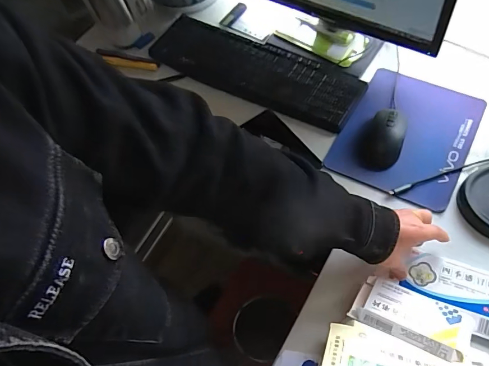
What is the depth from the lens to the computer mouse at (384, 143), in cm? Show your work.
Edge pixels: (380, 110), (380, 172)
True span across the view: about 10.2 cm
Apparent span = 172 - 110 = 62 px
Focal length: about 360 px
Depth = focal length * true span / apparent span = 360 * 10.2 / 62 = 59.2 cm
